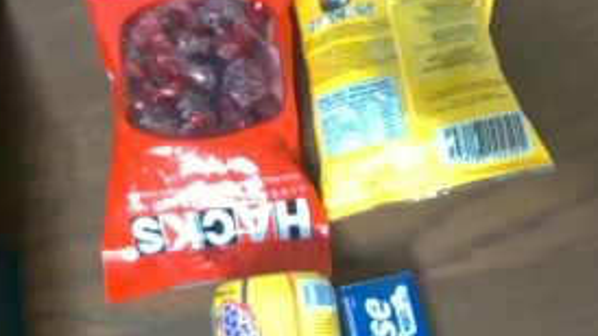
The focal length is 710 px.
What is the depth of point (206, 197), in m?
0.344
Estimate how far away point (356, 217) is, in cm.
36.2
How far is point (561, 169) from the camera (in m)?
0.360
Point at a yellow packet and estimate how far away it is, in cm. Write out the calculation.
Location: (422, 127)
Endpoints: (306, 61), (486, 27)
Span in pixels = sqrt((486 - 306)**2 + (61 - 27)**2) = 183 px
True span ~ 8.8 cm
Distance from the camera = focal length * true span / span in pixels = 710 * 8.8 / 183 = 34.1 cm
